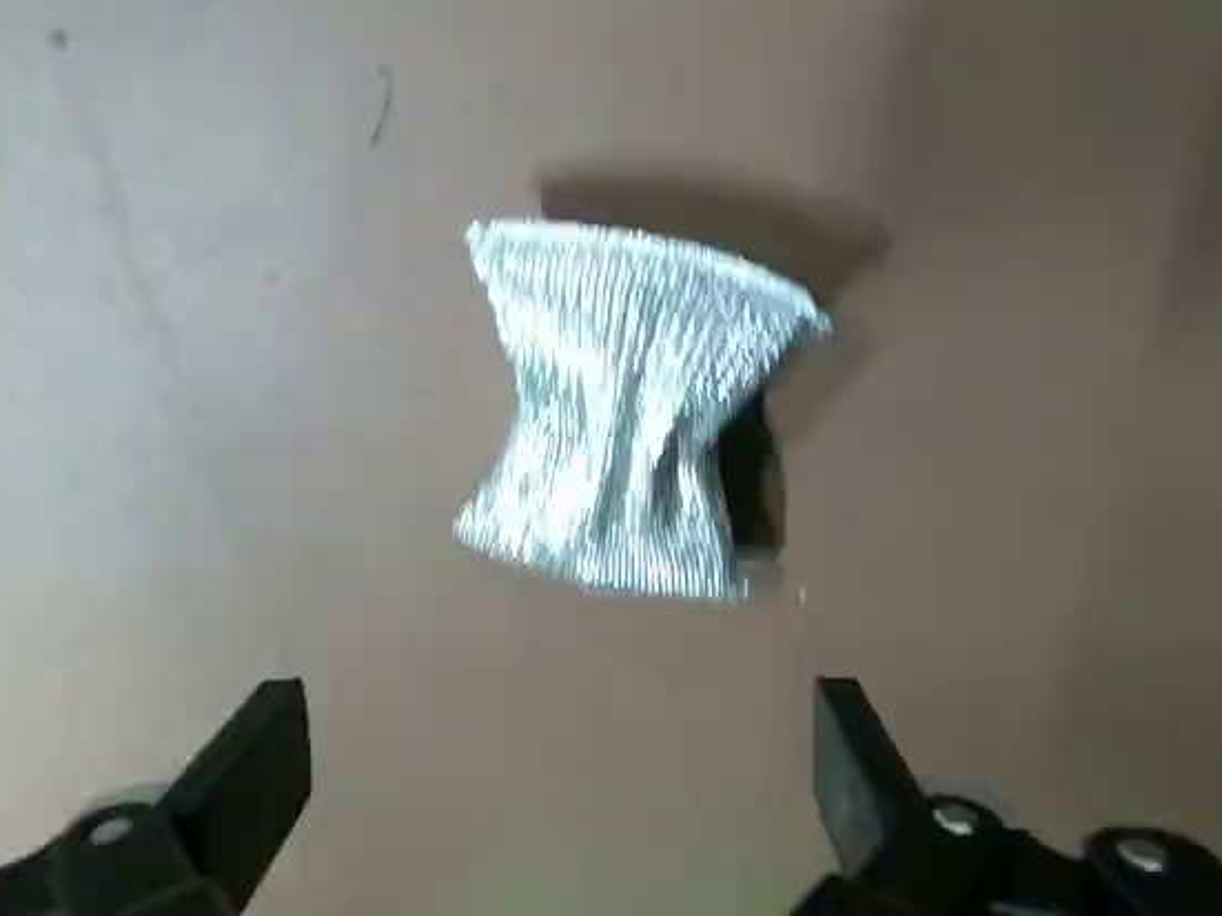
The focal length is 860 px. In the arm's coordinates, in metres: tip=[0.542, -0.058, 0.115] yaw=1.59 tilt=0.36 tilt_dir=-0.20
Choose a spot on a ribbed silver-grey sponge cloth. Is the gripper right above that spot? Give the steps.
Ribbed silver-grey sponge cloth: at (624, 406)
Spot straight below the gripper: (609, 448)
Offset right in the image ≈ 0.003 m
Offset up in the image ≈ 0.012 m
Image right, in the arm's axes = (cos(yaw), sin(yaw)) = (cos(1.59), sin(1.59)) = (-0.019, 1.000)
Image up, in the arm's axes = (-sin(yaw), cos(yaw)) = (-1.000, -0.019)
Move = offset right × image right + offset up × image up = 0.003 × (-0.019, 1.000) + 0.012 × (-1.000, -0.019) = (-0.012, 0.003) m
New position = tip + move = (0.542, -0.058) + (-0.012, 0.003) = (0.530, -0.055) m
Distance to move = √((-0.012)² + 0.003²) = 0.012 m
Lined up (within 0.02 m)? 0.012 < 0.02, so yes
